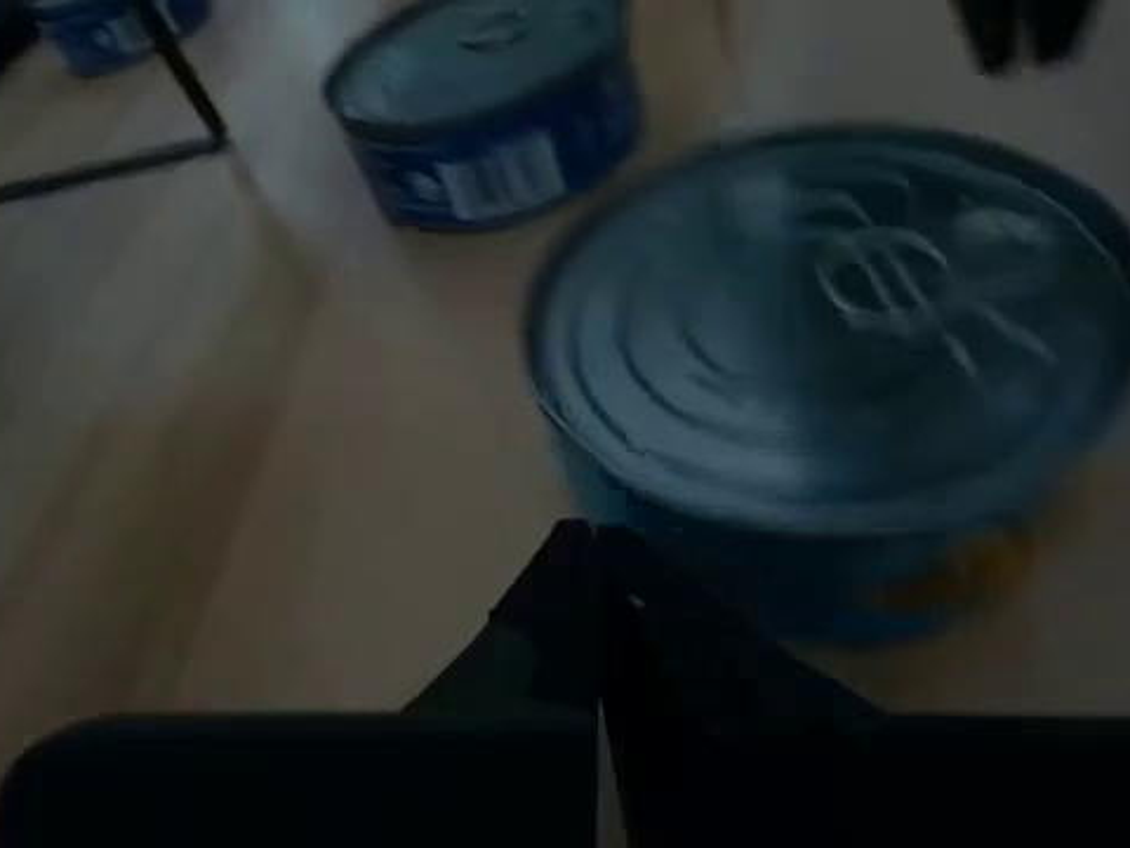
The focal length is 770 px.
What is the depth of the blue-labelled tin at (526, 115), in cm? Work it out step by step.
Real span ≈ 7.9 cm
Edge pixels: (335, 115), (641, 115)
Span in pixels = 641 − 335 = 306 px
Distance from the camera = focal length × real span / span in pixels = 770 × 7.9 / 306 = 19.9 cm
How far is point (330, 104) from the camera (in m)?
0.199
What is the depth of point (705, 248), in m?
0.130
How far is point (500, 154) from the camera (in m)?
0.184
